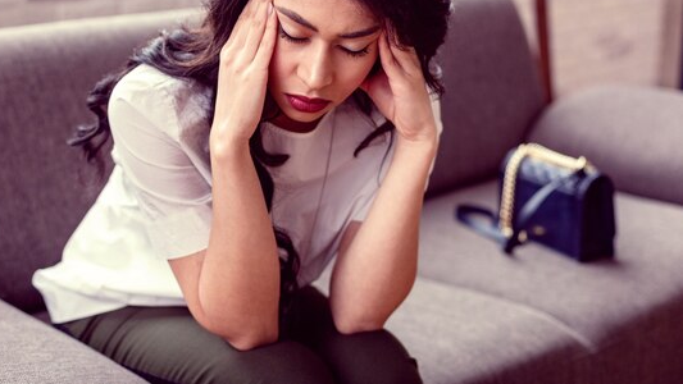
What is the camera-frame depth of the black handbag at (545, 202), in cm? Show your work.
Edges: (455, 208), (615, 208)
True size across the line of sight ≈ 31.3 cm
Size in pixels = 615 - 455 = 160 px
Focal length ≈ 1020 px
Depth = focal length · true size / size in pixels = 1020 · 31.3 / 160 = 199.5 cm
